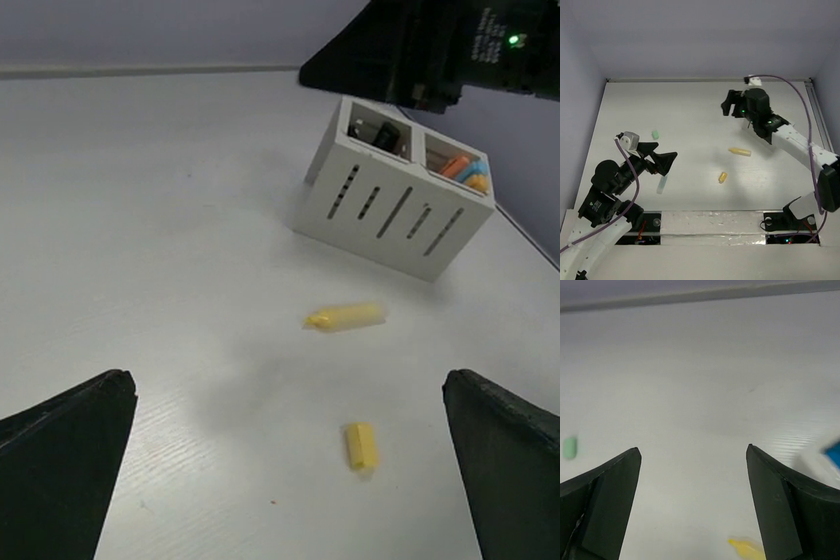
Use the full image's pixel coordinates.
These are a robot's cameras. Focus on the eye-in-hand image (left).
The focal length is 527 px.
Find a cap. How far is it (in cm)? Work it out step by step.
Pixel: (361, 446)
Endpoints: (357, 422), (366, 473)
Span in pixels = sqrt((366 - 357)^2 + (473 - 422)^2) = 52 px
Physical span ≈ 4.5 cm
Depth = focal length * physical span / span in pixels = 527 * 4.5 / 52 = 45.6 cm
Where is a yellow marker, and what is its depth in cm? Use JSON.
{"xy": [346, 317], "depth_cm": 54.5}
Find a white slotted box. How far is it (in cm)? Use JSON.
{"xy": [386, 213], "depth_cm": 57.5}
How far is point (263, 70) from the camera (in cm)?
82.2
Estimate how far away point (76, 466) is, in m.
0.115
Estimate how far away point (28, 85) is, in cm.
59.0
